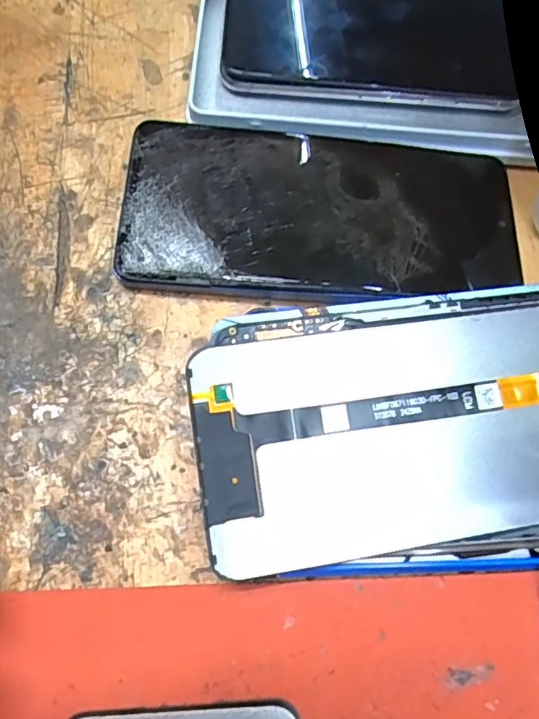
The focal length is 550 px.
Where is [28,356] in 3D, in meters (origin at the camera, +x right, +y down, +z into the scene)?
(-0.091, -0.001, 0.207)

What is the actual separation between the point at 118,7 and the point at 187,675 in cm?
28.3

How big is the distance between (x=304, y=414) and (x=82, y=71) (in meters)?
0.190

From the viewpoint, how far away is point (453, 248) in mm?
222

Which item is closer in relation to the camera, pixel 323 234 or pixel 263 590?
pixel 263 590

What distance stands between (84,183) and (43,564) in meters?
0.150

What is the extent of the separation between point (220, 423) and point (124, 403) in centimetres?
5.0

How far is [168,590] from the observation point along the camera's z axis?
0.181 m

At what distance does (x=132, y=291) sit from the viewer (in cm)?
21.7

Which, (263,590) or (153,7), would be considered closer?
(263,590)

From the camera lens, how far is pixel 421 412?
181 millimetres

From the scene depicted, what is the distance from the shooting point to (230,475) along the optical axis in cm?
17.1

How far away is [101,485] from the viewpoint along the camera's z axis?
0.194 metres

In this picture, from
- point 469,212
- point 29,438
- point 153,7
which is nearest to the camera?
point 29,438

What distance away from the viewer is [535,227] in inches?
9.39

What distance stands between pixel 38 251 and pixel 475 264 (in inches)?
6.94

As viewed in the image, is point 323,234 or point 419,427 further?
point 323,234

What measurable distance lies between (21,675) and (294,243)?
17.2 cm

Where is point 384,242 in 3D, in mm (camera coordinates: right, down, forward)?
(45, -46, 217)

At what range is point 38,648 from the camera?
17.2 centimetres

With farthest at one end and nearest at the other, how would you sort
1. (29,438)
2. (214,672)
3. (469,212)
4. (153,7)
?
1. (153,7)
2. (469,212)
3. (29,438)
4. (214,672)

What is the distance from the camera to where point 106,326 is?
0.213 metres

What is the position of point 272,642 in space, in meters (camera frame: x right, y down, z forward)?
(0.001, 0.091, 0.176)
